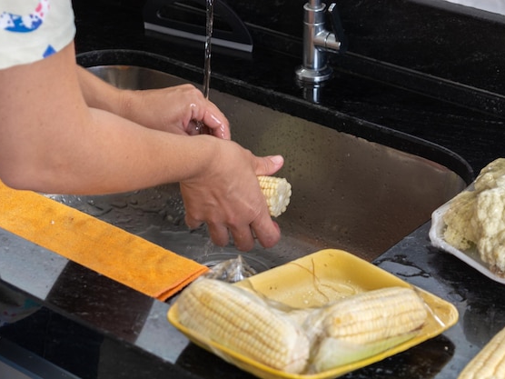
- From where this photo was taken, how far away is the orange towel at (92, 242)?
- 161.4 cm
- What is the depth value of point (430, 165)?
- 177.9 cm
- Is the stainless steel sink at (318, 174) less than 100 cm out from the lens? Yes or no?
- No
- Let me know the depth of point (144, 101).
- 162.6 cm
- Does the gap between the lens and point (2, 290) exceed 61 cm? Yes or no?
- Yes
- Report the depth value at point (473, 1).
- 185.7 cm
